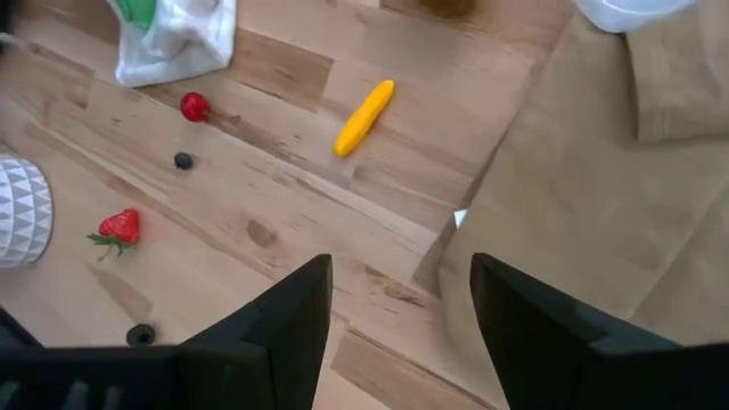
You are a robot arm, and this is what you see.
In the wrist camera's image, what's the vertical gap between the red berry @ x=194, y=103 and the gripper's pointing direction?
Answer: up: 2.8 centimetres
How far are the fingers' ends from the strawberry @ x=117, y=235?
Answer: 34.0 centimetres
Should the TCP slide left or right to align with the brown cloth @ x=598, y=211?
Answer: right
Is the red berry @ x=194, y=103 sitting left or right of the fingertips?
Answer: left
Measured only along the gripper's pointing direction, how far away from the fingertips is the red berry @ x=194, y=103?
Answer: 23.1 centimetres
What forward distance along the tool axis separates the fingertips from the brown cloth @ x=598, y=211?
Answer: 10.6 centimetres
